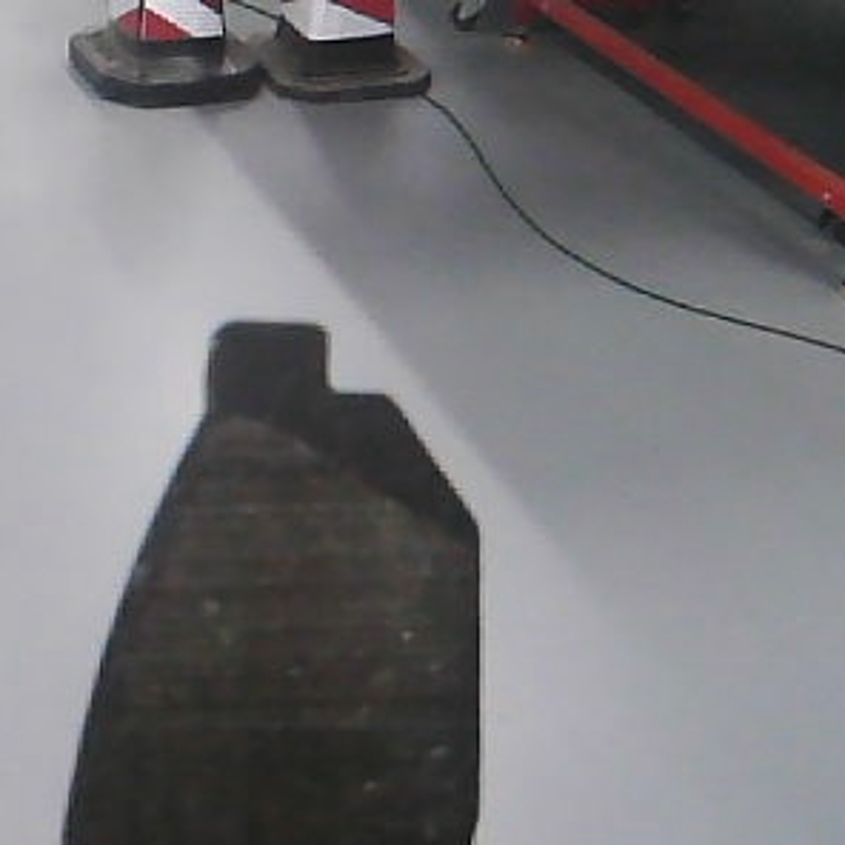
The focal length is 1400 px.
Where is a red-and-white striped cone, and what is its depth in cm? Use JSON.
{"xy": [164, 49], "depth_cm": 295.7}
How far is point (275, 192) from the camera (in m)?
2.659
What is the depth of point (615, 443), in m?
2.073
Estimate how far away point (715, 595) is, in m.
1.815
